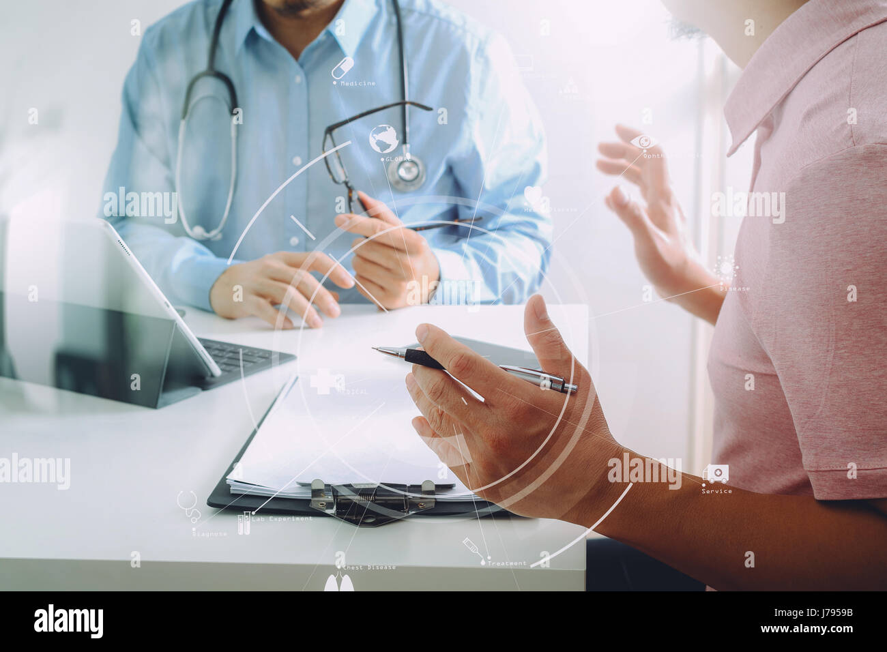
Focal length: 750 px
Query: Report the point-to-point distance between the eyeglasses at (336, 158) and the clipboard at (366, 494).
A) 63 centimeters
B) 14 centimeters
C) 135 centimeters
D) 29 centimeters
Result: D)
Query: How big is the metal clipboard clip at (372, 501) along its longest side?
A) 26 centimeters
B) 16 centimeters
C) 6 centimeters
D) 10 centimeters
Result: D)
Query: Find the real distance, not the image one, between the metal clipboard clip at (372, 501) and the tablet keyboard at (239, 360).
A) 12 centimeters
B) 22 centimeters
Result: B)
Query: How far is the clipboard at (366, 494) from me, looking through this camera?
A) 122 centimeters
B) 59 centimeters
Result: B)
